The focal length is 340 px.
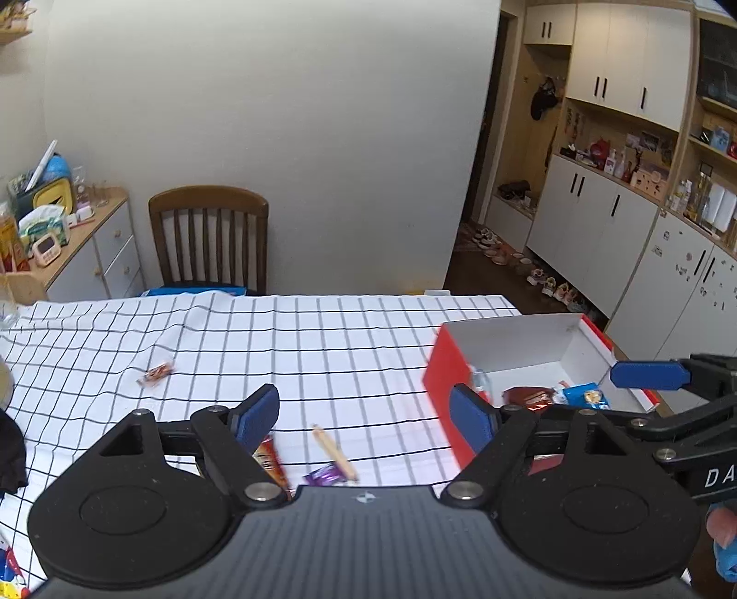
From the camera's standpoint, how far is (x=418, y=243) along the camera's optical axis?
1361 millimetres

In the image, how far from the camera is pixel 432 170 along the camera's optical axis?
1185mm

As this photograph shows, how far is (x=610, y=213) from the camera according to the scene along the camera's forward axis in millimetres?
1654

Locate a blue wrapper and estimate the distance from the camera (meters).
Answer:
[585,396], 0.378 meters

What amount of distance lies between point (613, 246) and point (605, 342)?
173.3 cm

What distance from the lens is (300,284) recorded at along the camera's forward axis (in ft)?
4.366

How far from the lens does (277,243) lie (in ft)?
3.961

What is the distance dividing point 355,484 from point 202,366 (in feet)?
0.873

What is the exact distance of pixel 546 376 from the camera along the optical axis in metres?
0.502

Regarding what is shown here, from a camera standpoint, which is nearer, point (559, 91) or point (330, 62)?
point (330, 62)

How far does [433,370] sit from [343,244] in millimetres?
922

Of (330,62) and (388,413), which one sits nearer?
(388,413)

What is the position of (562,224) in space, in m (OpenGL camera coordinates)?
(1.385, 0.577, -2.073)

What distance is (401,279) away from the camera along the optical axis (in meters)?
1.445

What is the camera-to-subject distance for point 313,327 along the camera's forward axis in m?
0.543

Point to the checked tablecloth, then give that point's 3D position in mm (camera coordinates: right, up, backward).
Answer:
[323,332], at (-64, -39, -534)

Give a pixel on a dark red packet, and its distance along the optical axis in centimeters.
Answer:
(528, 395), 39.6 centimeters

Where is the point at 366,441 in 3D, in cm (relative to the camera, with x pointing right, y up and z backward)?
(0.3, -15.7, -38.4)

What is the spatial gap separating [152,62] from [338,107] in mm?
646
